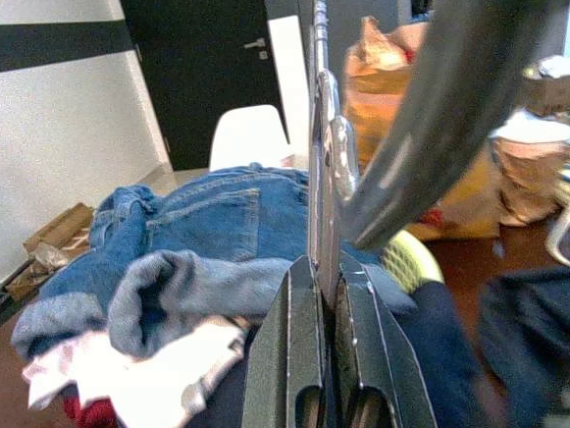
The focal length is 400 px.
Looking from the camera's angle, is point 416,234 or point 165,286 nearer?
point 165,286

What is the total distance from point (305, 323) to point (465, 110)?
0.157 feet

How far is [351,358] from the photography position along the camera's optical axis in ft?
0.231

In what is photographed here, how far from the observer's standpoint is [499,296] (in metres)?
0.428

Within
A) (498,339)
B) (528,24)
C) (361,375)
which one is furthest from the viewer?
(498,339)

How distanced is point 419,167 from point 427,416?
40 mm

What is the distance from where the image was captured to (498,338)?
0.372m

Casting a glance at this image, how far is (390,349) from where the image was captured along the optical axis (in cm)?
7.1

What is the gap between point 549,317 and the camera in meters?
0.350

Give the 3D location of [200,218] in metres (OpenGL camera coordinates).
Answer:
(-0.076, -0.004, -0.362)

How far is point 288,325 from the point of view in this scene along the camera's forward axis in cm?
7.6

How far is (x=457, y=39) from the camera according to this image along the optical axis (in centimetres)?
4.8

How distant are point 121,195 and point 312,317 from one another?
1.274ft

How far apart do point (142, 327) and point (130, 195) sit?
0.658ft

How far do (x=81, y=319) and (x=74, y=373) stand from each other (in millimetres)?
38

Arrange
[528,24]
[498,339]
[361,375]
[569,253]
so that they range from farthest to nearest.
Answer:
[569,253], [498,339], [361,375], [528,24]

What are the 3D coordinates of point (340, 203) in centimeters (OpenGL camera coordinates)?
(0.9, 0.2, -6.6)

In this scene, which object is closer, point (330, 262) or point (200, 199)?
point (330, 262)

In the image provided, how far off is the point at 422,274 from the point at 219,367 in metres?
0.238

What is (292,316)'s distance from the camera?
0.078 meters

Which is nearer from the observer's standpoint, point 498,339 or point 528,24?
point 528,24

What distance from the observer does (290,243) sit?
315mm

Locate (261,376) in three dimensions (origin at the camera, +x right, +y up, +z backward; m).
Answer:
(-0.004, -0.028, -0.069)
